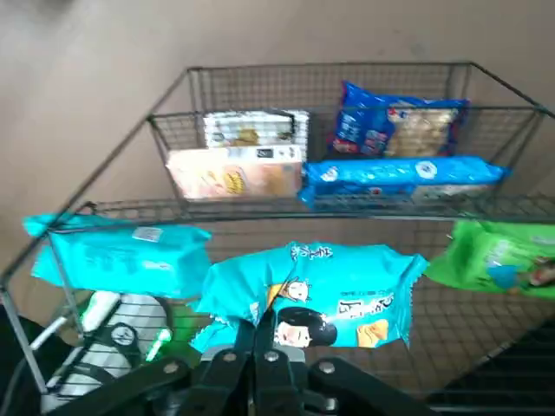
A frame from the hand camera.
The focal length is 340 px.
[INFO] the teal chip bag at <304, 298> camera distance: 14.9 cm
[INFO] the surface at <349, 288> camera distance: 15.0 cm
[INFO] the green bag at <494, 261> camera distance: 20.9 cm
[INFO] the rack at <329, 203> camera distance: 40.7 cm
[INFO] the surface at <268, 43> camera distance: 51.0 cm
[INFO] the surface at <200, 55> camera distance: 52.2 cm
